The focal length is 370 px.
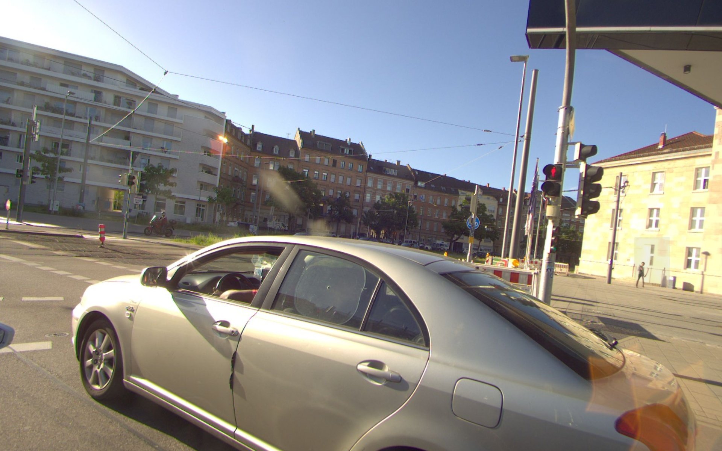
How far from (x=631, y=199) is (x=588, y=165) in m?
41.2

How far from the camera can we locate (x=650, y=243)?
36.7 meters

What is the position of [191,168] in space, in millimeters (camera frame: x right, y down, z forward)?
(-27578, -10347, 59930)

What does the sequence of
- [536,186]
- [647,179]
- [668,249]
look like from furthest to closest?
[647,179], [668,249], [536,186]

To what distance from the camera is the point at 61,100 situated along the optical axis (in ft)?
173

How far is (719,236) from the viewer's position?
30.6 meters

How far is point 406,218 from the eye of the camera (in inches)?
2832

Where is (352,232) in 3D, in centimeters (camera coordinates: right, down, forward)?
(-199, -53, 7035)

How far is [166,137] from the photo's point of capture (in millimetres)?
58033

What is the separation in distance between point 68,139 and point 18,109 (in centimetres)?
677

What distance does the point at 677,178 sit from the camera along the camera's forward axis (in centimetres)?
3521

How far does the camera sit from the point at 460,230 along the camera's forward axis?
78.8 metres

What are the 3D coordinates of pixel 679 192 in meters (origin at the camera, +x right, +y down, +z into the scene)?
(29.81, -3.94, 34.92)

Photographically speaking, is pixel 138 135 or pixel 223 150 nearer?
pixel 138 135

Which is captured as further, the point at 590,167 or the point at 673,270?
the point at 673,270

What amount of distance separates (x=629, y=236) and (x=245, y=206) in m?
65.6

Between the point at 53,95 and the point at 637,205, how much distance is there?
247ft

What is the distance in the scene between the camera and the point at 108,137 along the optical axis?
56.5 m

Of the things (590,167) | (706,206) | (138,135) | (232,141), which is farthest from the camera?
(232,141)

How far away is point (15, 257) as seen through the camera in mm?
9866

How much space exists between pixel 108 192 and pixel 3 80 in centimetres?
1897

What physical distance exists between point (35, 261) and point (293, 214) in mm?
61833

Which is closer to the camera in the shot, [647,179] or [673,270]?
[673,270]
